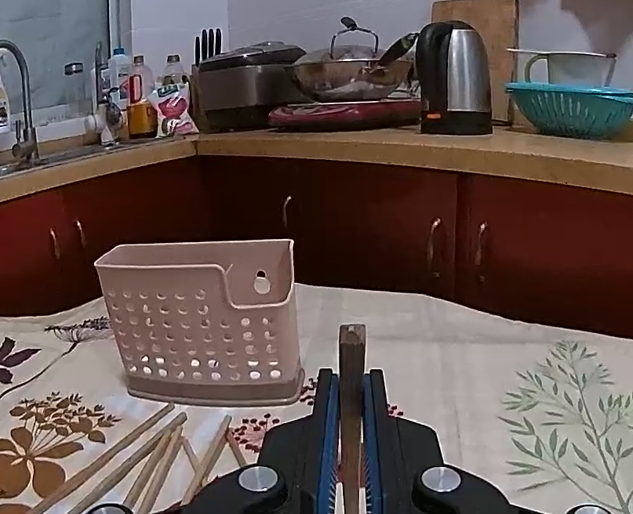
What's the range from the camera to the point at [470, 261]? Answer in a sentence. The depth at the point at [470, 261] is 761mm.
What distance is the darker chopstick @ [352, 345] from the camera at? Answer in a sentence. From the viewpoint of this photo, the darker chopstick @ [352, 345] is 114mm away.
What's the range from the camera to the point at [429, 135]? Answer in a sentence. In this image, the depth of the point at [429, 135] is roughly 868mm.
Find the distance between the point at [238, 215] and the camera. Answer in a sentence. The point at [238, 215] appears at a camera distance of 1152mm.
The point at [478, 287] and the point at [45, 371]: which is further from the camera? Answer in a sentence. Comparing the point at [45, 371] and the point at [478, 287], the more distant object is the point at [478, 287].
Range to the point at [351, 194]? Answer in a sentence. In camera coordinates, the point at [351, 194] has a depth of 892mm.
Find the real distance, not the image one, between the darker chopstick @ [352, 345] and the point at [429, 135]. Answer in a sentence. Between the darker chopstick @ [352, 345] and the point at [429, 135], the distance is 819mm.
